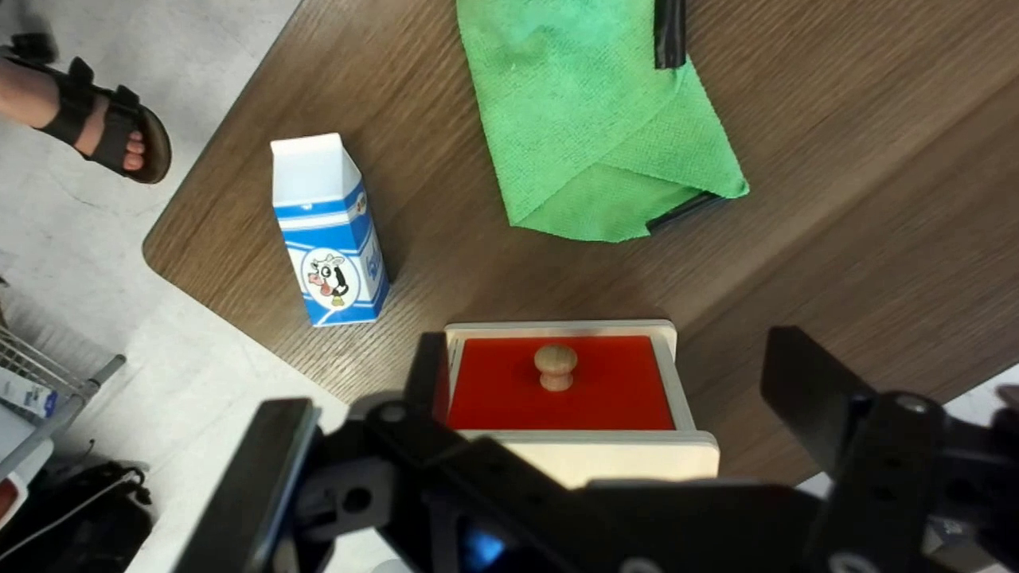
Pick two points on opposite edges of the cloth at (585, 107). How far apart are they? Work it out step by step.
Real span ≈ 11.2 cm
Edge pixels: (484, 136), (698, 77)
Span in pixels = √((698 − 484)² + (136 − 77)²) = 222 px
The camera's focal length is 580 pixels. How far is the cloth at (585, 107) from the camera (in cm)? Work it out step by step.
Distance from the camera = focal length × real span ÷ span in pixels = 580 × 11.2 ÷ 222 = 29.3 cm
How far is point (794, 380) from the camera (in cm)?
14.1
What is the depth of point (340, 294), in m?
0.328
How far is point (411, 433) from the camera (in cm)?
10.6
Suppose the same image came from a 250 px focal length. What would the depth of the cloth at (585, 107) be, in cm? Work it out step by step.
Distance from the camera = focal length × real span ÷ span in pixels = 250 × 11.2 ÷ 222 = 12.6 cm
